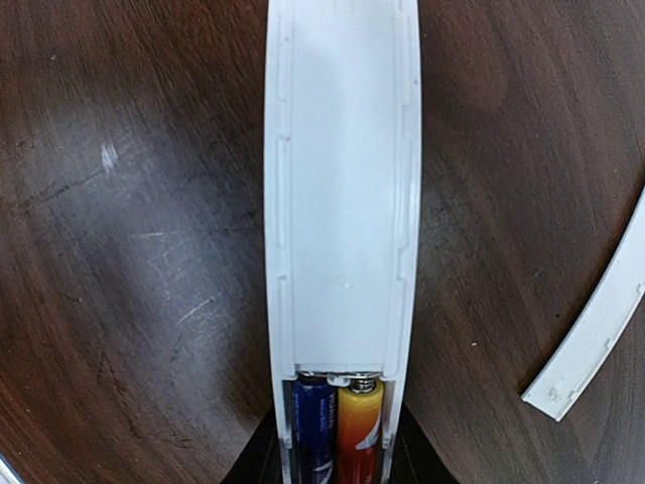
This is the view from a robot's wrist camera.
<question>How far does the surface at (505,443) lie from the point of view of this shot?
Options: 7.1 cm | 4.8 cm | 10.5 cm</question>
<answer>10.5 cm</answer>
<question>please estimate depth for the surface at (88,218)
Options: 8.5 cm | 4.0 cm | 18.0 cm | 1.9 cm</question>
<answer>8.5 cm</answer>
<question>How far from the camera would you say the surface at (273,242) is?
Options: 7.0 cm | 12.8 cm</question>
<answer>7.0 cm</answer>
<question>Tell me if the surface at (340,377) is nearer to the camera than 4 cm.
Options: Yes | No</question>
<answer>No</answer>
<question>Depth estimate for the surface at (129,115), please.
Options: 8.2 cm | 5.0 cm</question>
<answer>8.2 cm</answer>
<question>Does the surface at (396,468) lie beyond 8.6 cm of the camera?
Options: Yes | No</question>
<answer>No</answer>
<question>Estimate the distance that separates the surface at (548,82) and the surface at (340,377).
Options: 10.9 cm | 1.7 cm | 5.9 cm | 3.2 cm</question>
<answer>10.9 cm</answer>
